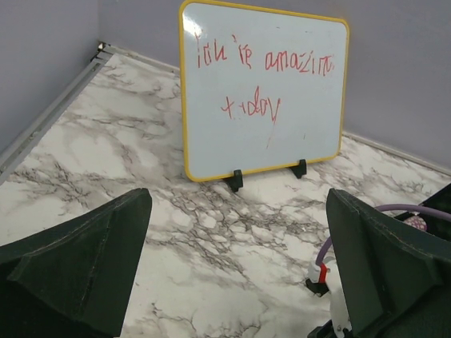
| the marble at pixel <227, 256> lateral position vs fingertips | Left by 0.031 m. |
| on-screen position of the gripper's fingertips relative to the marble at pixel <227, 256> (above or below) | Above. |
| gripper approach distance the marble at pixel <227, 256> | 0.108 m. |
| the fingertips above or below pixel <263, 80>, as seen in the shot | Below. |
